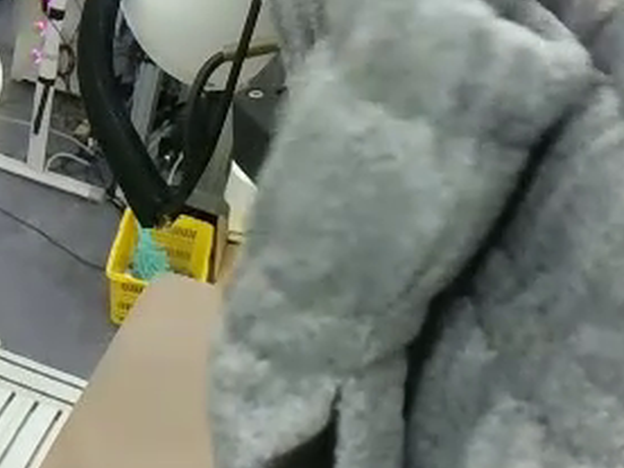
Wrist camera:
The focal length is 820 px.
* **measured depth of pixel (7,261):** 2187 millimetres
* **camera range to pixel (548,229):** 69 millimetres
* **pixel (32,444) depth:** 828 millimetres
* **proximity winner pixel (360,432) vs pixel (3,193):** pixel (360,432)
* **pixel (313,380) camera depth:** 78 millimetres
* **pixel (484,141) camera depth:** 68 millimetres
